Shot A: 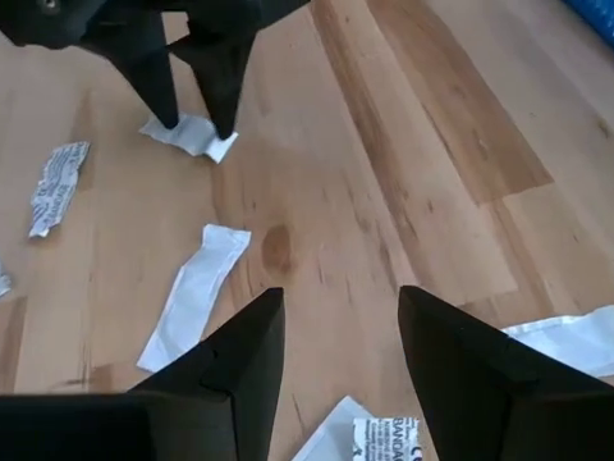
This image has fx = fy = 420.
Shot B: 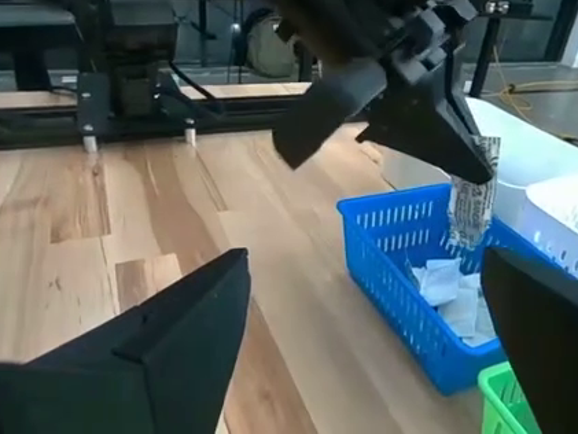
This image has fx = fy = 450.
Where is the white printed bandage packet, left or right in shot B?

right

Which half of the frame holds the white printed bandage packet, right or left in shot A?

left

